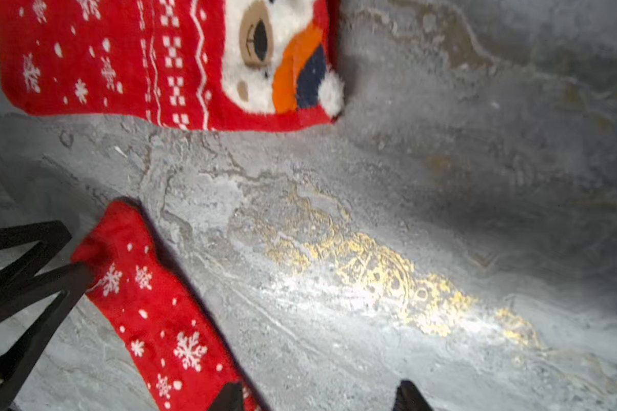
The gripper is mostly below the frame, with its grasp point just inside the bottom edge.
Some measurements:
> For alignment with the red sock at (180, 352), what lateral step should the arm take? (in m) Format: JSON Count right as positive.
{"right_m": -0.087}
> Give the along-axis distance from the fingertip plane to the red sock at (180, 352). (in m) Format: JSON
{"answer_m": 0.085}
